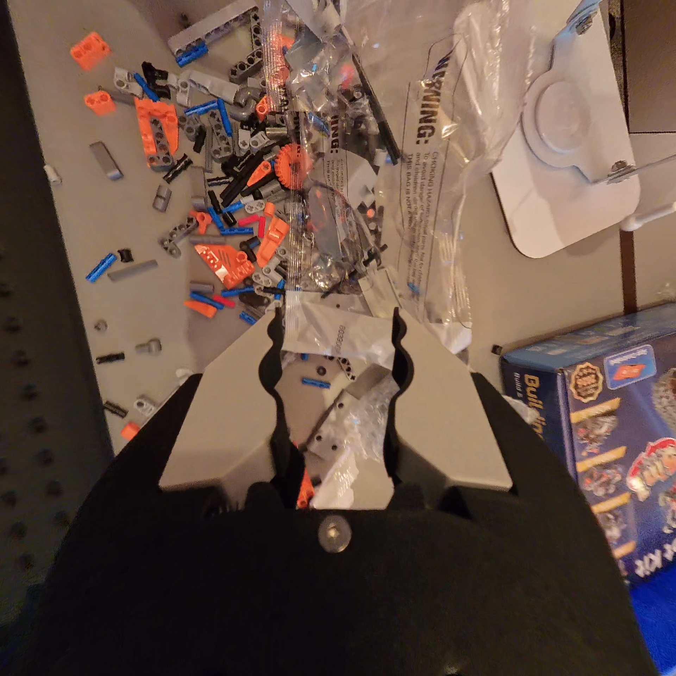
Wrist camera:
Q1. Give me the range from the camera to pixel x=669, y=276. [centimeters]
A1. 32.3 centimeters

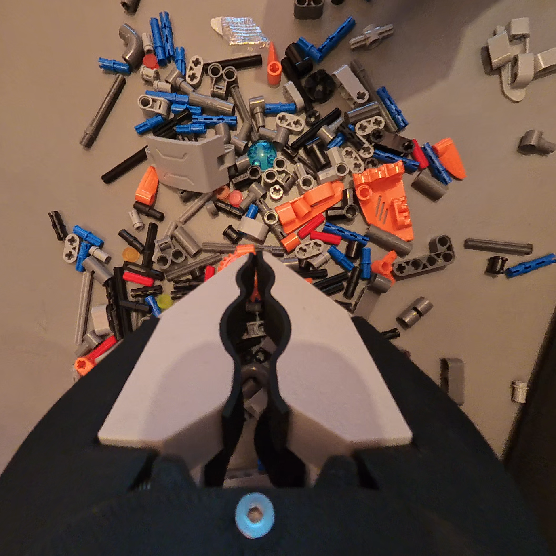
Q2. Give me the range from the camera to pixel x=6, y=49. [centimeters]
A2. 17.7 centimeters

